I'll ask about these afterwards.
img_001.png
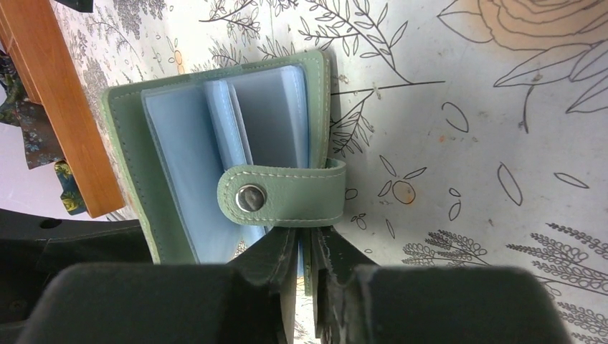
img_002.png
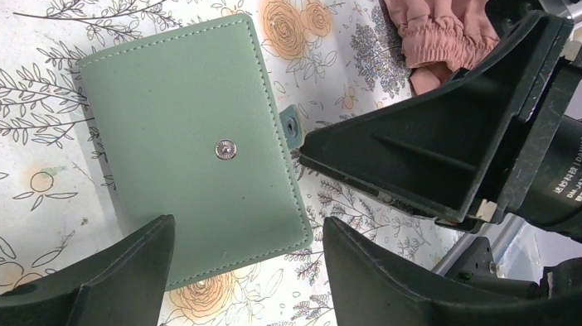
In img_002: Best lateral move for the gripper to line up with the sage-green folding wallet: left.
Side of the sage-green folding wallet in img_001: left.
